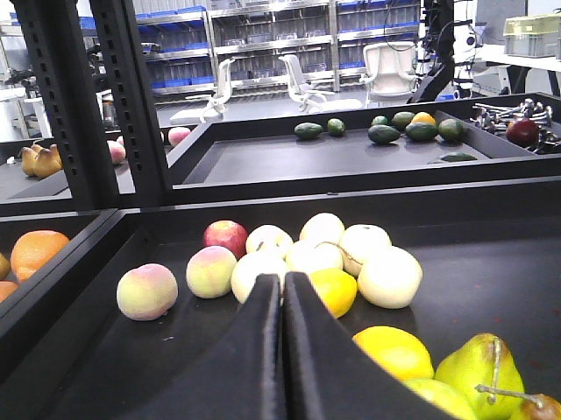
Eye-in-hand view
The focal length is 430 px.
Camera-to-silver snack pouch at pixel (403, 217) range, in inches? No silver snack pouch in view.
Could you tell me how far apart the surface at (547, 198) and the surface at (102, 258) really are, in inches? 30.5 inches.
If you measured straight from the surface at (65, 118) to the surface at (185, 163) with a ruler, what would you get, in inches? 16.7 inches.
